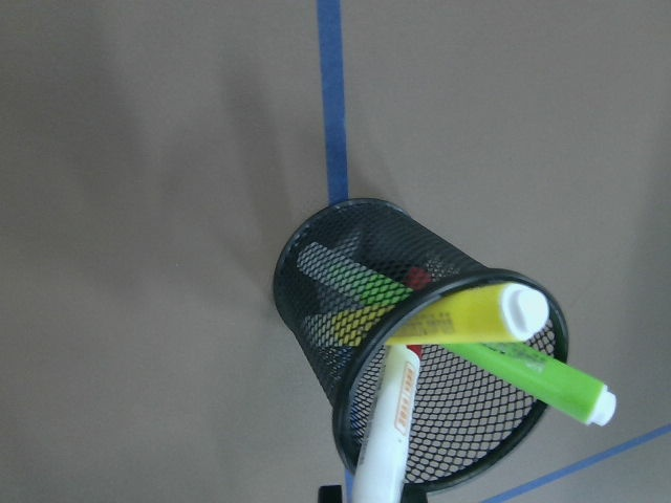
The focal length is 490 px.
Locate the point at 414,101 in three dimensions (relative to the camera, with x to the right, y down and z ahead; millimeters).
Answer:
(36, -69, 221)

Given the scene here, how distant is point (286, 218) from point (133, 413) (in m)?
0.119

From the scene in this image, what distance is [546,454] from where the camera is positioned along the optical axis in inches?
14.50

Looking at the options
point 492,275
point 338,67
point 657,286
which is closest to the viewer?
point 492,275

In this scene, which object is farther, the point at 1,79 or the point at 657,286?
the point at 657,286

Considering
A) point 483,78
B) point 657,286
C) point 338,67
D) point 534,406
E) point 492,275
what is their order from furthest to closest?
point 657,286, point 483,78, point 338,67, point 534,406, point 492,275

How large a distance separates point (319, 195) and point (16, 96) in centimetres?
12.0

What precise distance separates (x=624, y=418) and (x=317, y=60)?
0.369 meters

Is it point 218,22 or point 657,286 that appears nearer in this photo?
point 218,22

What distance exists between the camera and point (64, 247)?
0.635 feet

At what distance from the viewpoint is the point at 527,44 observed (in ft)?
0.754

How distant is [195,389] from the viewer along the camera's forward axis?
0.240 meters

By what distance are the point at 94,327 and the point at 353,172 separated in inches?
5.23

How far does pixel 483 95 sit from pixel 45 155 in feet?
0.622

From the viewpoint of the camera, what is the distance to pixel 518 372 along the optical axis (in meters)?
0.164

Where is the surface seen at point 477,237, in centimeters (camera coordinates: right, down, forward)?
(7.7, -0.9, 26.4)

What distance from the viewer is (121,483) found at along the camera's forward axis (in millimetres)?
246

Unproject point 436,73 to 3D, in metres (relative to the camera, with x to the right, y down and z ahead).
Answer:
(0.046, -0.081, 0.220)

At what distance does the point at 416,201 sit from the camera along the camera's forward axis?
242 mm

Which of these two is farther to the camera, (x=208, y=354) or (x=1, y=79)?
(x=208, y=354)

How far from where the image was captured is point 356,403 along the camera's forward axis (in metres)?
0.163

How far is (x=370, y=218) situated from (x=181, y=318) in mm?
97

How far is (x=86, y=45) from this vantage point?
0.170 metres
